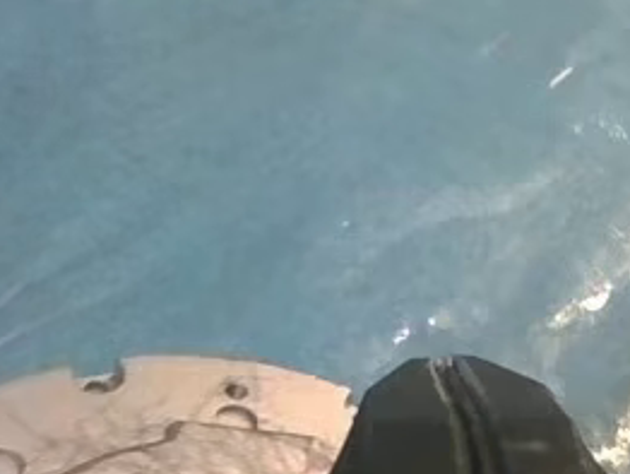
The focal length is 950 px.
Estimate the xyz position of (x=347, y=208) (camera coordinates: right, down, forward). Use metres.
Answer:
(0.008, -0.006, 0.222)

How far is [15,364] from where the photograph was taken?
16.5 centimetres

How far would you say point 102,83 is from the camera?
24.2 centimetres

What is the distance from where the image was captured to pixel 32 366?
166 millimetres

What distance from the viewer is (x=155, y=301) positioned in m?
0.184

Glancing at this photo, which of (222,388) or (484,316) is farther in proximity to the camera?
(484,316)

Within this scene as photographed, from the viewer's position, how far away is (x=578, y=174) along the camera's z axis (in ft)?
0.835

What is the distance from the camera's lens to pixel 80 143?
0.220m

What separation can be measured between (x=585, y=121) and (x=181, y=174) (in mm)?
126

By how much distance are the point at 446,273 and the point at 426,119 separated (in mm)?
66

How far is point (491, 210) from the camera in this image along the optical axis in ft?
0.764

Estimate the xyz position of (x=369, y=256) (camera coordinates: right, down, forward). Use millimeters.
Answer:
(12, 5, 209)

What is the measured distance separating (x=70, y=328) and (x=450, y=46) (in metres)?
0.170

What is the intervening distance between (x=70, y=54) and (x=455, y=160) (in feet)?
0.338

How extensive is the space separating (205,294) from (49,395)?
7.5 cm

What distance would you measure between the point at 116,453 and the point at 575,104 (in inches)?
8.50

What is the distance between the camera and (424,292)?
20.3 centimetres

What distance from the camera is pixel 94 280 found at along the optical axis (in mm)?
186

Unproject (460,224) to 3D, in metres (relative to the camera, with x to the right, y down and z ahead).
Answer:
(0.035, -0.003, 0.226)
